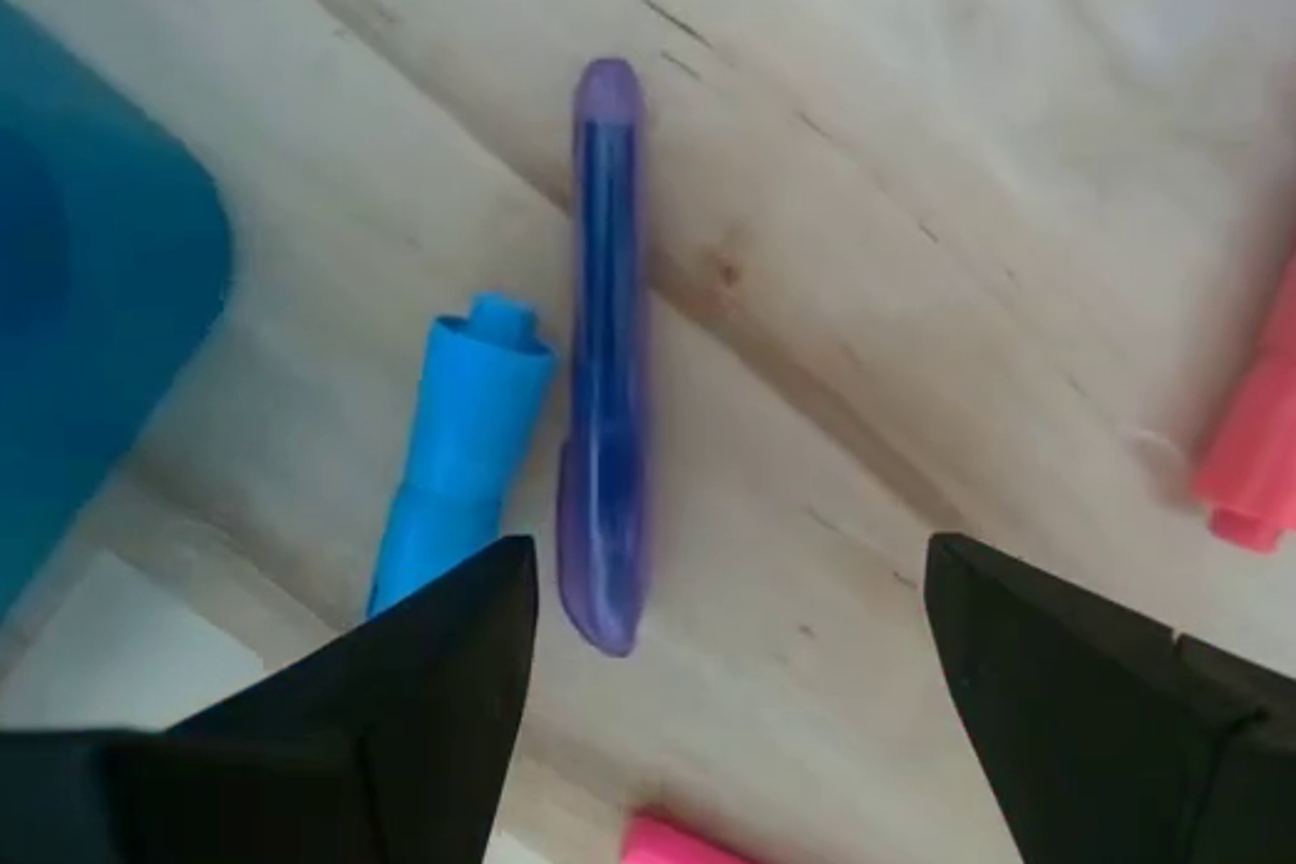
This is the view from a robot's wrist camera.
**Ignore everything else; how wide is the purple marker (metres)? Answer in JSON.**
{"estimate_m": 0.011}

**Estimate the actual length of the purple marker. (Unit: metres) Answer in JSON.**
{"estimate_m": 0.090}

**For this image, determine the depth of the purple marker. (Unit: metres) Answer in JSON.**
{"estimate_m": 0.125}

